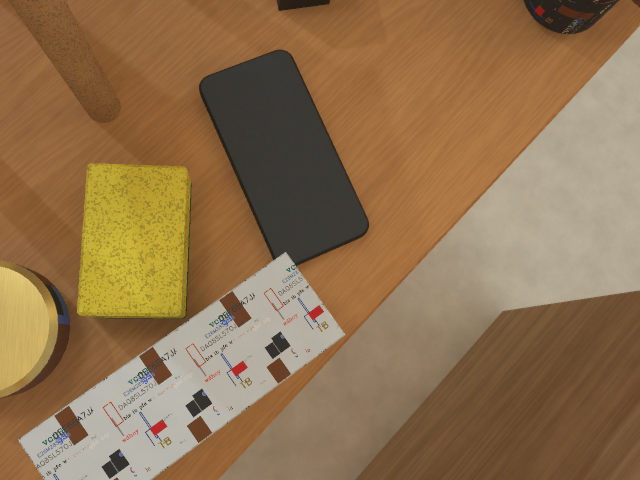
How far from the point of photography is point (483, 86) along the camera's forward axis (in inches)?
18.97

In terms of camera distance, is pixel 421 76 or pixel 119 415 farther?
pixel 421 76

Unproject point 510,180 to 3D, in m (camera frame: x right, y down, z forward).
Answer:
(0.412, -0.129, 1.379)

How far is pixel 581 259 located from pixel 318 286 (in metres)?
1.079

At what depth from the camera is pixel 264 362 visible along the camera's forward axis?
13.71 inches

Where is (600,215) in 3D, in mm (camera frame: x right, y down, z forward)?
(610, -53, 1387)

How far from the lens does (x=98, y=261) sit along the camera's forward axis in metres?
0.395

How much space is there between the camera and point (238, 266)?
0.440 meters

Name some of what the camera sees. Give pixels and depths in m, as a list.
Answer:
- phone (283, 157): 0.448 m
- sponge (135, 242): 0.400 m

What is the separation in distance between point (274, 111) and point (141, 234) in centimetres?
12.9

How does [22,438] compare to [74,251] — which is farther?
[74,251]

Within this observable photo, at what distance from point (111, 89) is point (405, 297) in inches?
38.19

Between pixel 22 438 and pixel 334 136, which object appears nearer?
pixel 22 438

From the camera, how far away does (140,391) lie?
0.339 m

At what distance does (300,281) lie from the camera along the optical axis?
0.358 metres

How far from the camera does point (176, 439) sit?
33.7 cm

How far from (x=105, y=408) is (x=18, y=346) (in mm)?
87

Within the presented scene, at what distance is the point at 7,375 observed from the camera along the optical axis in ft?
1.246
